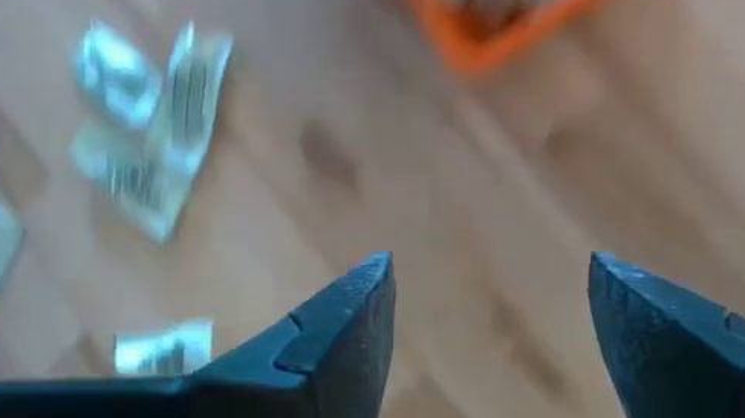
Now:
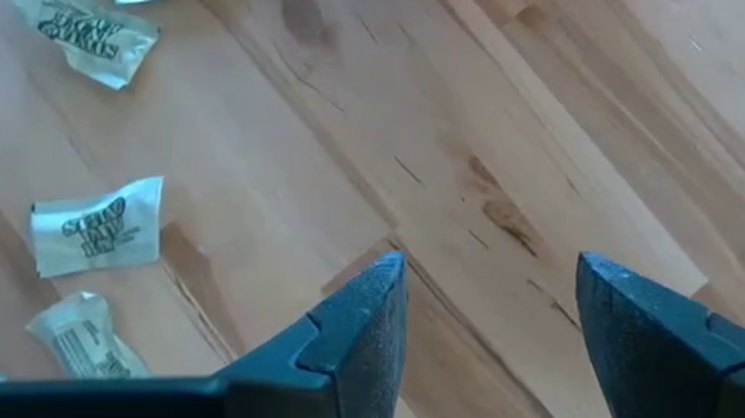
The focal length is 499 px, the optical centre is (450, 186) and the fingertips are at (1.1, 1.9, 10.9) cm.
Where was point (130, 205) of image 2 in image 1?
[188, 353]
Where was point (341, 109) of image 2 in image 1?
[365, 248]
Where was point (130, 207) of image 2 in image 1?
[188, 354]
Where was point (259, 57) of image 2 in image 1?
[283, 197]
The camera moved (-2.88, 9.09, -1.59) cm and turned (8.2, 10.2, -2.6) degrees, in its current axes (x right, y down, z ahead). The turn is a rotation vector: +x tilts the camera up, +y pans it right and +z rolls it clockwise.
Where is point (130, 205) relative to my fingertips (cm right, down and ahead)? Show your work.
Match in image 1: (188, 353)
Lens distortion: small
Without the rotation = (188, 353) rotated by (-8.2, -10.2, 2.6) degrees = (27, 448)
Shift in y = 448 - 205 = 243 px
Pixels from centre = 448 - 186 = 262 px
Depth = (focal length * move down - pixels from centre * move ahead) / shift = (499 * 9.09 - 262 * (-1.59)) / 243 = (4535.91 - (-416.58)) / 243 = 4952.49 / 243 = 20.4 cm
Right of the camera = (x - centre x) * depth / focal length = (130 - 450) * 20.4 / 499 = -13.1 cm
Down from the camera = (y - centre y) * depth / focal length = (205 - 186) * 20.4 / 499 = 0.8 cm
Offset = (right, down, depth) - fingertips = (-13.1, 0.8, 20.4) - (1.1, 1.9, 10.9) = (-14.2, -1.1, 9.5) cm
Between the fingers? no
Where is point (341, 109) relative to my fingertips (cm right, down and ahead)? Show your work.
Match in image 1: (365, 248)
Lens distortion: small
Without the rotation = (365, 248) rotated by (-8.2, -10.2, 2.6) degrees = (261, 321)
Shift in y = 321 - 109 = 212 px
Pixels from centre = 321 - 186 = 135 px
Depth = (focal length * move down - pixels from centre * move ahead) / shift = (499 * 9.09 - 135 * (-1.59)) / 212 = (4535.91 - (-214.65)) / 212 = 4750.56 / 212 = 22.4 cm
Right of the camera = (x - centre x) * depth / focal length = (341 - 450) * 22.4 / 499 = -4.9 cm
Down from the camera = (y - centre y) * depth / focal length = (109 - 186) * 22.4 / 499 = -3.5 cm
Offset = (right, down, depth) - fingertips = (-4.9, -3.5, 22.4) - (1.1, 1.9, 10.9) = (-6.0, -5.4, 11.5) cm
Between the fingers? no
